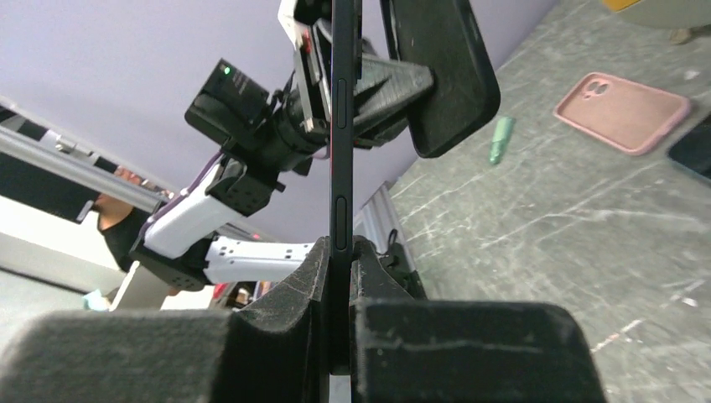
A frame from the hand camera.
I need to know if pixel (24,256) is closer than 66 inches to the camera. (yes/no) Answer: no
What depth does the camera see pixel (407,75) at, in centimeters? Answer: About 24.6 centimeters from the camera.
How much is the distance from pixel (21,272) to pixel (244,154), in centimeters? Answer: About 344.2 centimeters apart.
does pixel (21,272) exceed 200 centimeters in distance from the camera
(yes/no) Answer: yes
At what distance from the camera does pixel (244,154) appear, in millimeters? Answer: 370 millimeters.
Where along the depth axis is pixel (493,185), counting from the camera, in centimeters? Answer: I'd say 57.2 centimeters.
